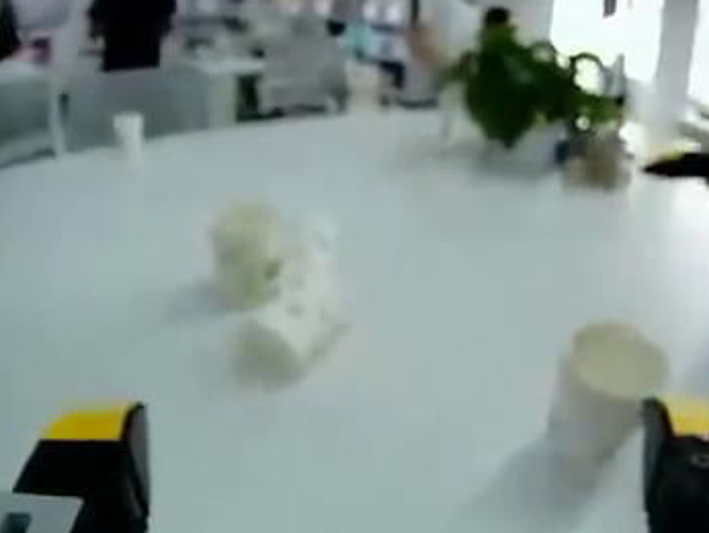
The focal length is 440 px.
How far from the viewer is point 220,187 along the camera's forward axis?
2.307ft

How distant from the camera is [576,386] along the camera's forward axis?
0.216 m

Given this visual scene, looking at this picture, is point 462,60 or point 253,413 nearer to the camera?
point 253,413

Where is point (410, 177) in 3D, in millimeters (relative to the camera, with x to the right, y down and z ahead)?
(104, -163, 788)

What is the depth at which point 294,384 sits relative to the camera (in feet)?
1.103

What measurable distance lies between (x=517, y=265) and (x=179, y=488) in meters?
0.436

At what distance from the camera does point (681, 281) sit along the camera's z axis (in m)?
0.470

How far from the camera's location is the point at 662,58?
3.748 m

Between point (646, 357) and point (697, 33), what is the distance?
5470 millimetres

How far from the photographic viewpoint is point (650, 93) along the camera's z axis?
4001 mm

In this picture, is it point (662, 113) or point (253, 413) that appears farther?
point (662, 113)

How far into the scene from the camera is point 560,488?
24.5 centimetres

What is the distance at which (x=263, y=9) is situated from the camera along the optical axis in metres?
3.885

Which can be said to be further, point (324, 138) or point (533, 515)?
point (324, 138)

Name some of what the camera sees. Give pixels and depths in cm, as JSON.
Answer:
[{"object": "table", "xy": [464, 271], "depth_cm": 49.4}, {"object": "plant", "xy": [521, 95], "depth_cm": 72.6}, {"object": "person", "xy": [130, 11], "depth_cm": 181.3}]

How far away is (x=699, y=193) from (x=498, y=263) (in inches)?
30.00

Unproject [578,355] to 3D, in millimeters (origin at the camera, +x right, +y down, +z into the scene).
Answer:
(139, 59, 245)

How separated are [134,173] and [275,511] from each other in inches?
28.40
